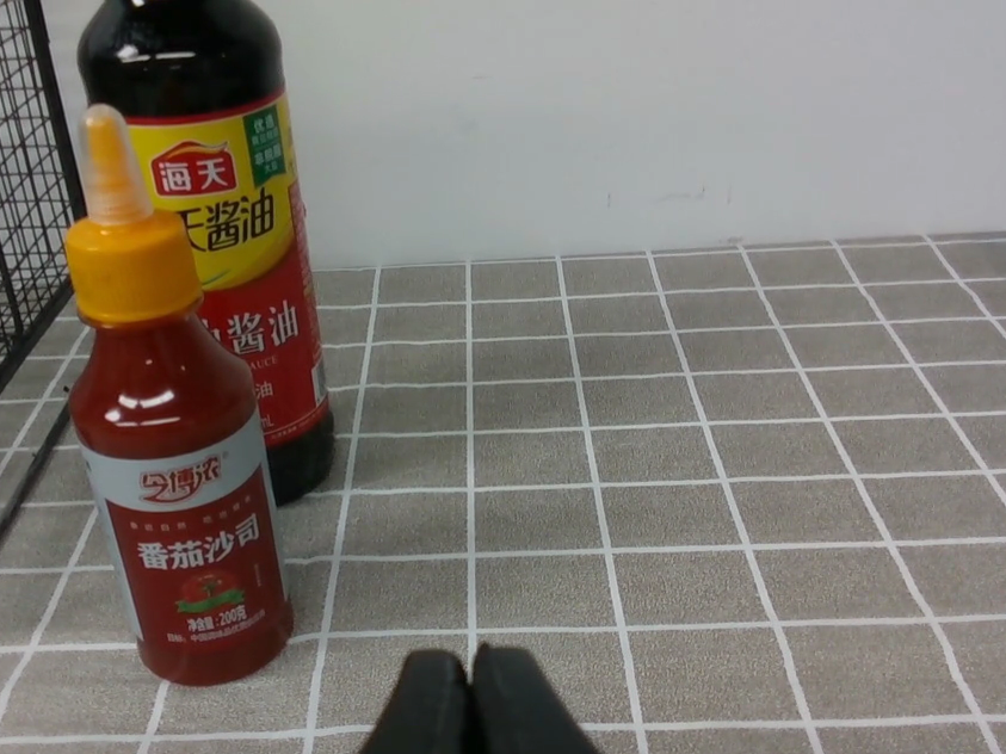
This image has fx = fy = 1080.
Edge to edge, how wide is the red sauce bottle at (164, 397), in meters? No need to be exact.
Maybe 0.05 meters.
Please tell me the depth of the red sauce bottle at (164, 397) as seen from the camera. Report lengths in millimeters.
Depth: 287 millimeters.
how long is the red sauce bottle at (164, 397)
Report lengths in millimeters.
It measures roughly 175 millimeters.
